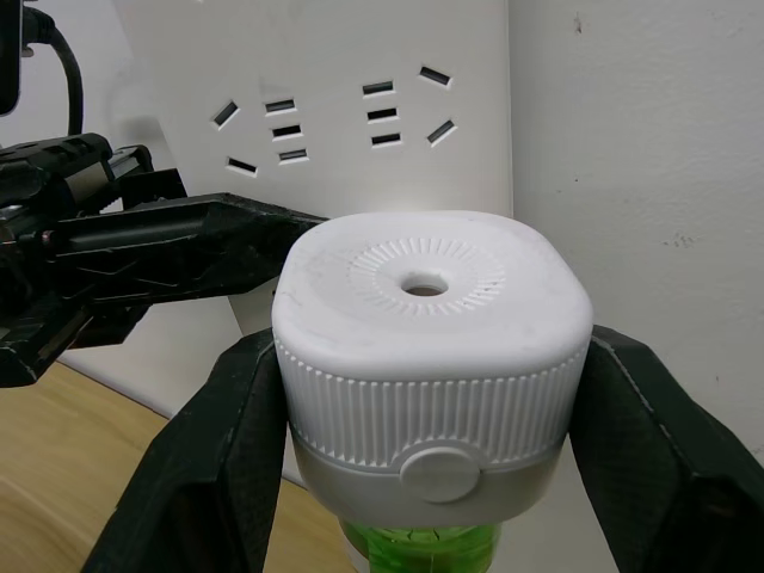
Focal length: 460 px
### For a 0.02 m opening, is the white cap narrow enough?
No

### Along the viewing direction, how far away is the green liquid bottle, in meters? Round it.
0.10 m

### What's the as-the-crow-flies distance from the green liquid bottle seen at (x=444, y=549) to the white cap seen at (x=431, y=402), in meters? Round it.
0.05 m

